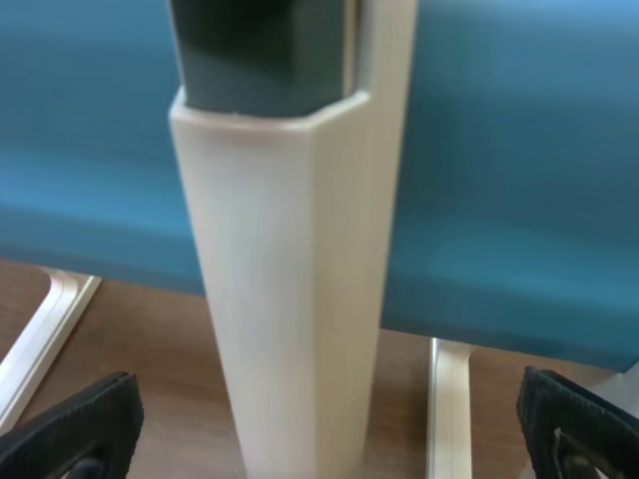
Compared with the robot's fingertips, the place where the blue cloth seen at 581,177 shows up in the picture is higher.
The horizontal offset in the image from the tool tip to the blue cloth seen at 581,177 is 4.3 cm right.
